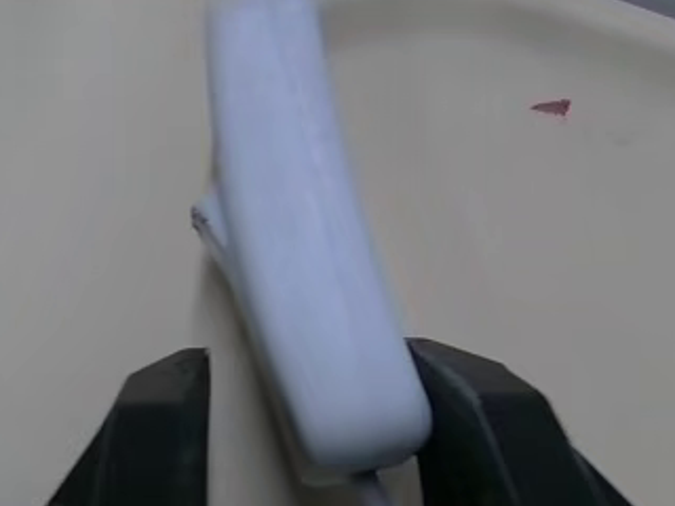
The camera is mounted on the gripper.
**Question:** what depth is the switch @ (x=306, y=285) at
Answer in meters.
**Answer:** 0.086m

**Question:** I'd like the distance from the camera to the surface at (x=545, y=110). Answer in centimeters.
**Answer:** 13.2cm

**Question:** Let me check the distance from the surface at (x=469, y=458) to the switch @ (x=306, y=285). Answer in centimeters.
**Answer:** 2.4cm

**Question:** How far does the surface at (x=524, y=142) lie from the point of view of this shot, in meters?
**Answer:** 0.129m

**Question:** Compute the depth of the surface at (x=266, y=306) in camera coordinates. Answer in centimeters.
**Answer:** 8.5cm

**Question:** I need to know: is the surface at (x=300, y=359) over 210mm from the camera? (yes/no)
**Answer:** no

